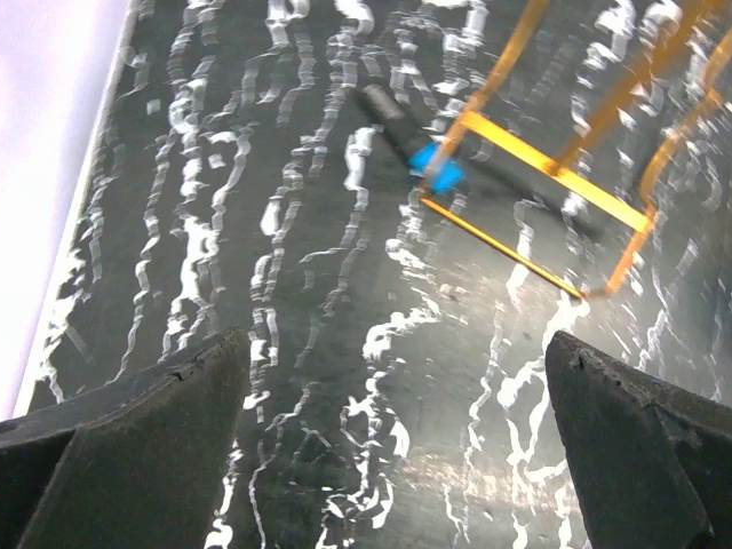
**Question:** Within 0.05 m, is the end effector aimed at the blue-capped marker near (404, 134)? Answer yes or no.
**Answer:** no

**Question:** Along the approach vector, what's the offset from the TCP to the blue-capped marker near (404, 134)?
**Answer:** 0.247 m

